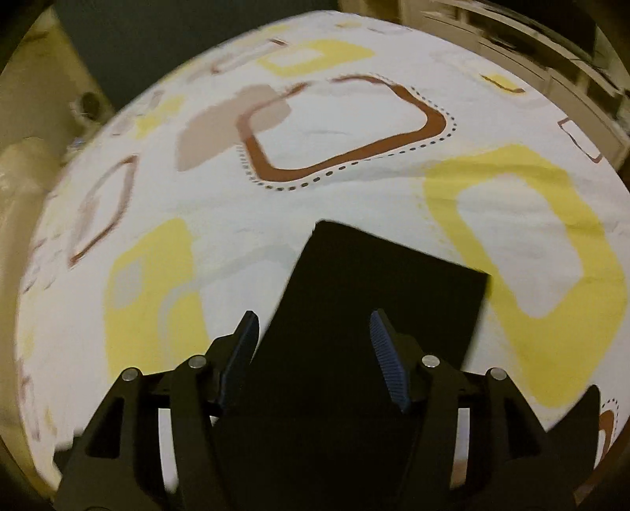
[request] How far does the camera sit from the spot at <279, 368>? [centimetres] No need to be exact. Say it as you would aloud.
[reply] fifteen centimetres
[request] what is distance of the spot at <138, 115> to the camera
[centimetres] No need to be exact. Say it as you would aloud.
[reply] fifty-seven centimetres
[request] Is the spot at <346, 360> less than 20 centimetres out from the lens? Return a boolean.
[reply] true
[request] In this picture, how far from the camera is the spot at <423, 280>? [centimetres] No need to be exact. Say it as you would aloud.
[reply] fifteen centimetres
[request] Measure how far the spot at <380, 304> and the spot at <346, 360> are from each other. [centimetres] No need to be exact. Say it as you would aloud.
[reply] four centimetres
[request] How far back from the lens is the spot at <504, 352>? [centimetres] No need to be exact. Say it as you would aloud.
[reply] twelve centimetres
[request] Checking: how far is the spot at <504, 352> from the spot at <423, 280>? [centimetres] No need to be exact. Say it as you would aloud.
[reply] eight centimetres
[request] Please tell me the depth of the spot at <380, 304> as seen from the camera. [centimetres] No need to be exact. Say it as you would aloud.
[reply] fifteen centimetres
